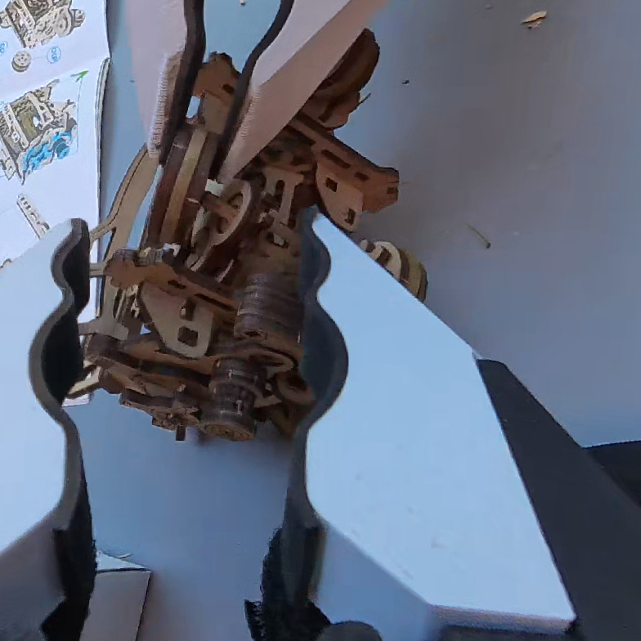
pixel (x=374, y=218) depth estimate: 0.213 m
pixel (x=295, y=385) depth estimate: 0.165 m
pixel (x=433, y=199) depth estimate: 0.208 m
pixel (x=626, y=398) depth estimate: 0.179 m
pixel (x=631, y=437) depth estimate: 0.176 m
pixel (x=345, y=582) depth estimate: 0.073 m
